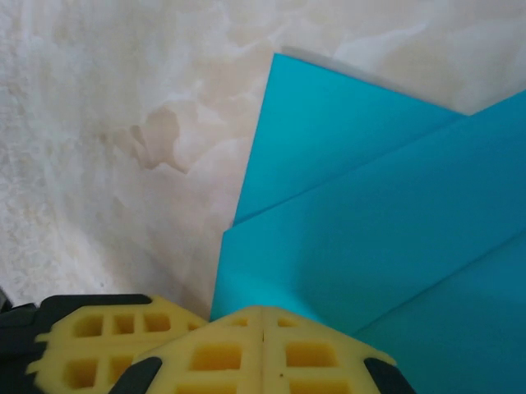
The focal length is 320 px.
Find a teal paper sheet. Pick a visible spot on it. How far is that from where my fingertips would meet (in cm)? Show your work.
Where the fingertips would meet: pixel (265, 322), depth ≈ 9.3 cm
Teal paper sheet: pixel (327, 122), depth ≈ 8.6 cm
Forward = object depth - fingertip depth = 8.6 - 9.3 = -0.7 cm
Right of the fingertips ≈ 1.6 cm
Down from the fingertips ≈ -5.6 cm
Straight-line distance = √(forward² + right² + down²) = √((-0.7)² + 1.6² + (-5.6)²) = 5.9 cm
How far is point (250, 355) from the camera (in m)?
0.065
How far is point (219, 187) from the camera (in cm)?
12.0
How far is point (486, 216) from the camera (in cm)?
6.5
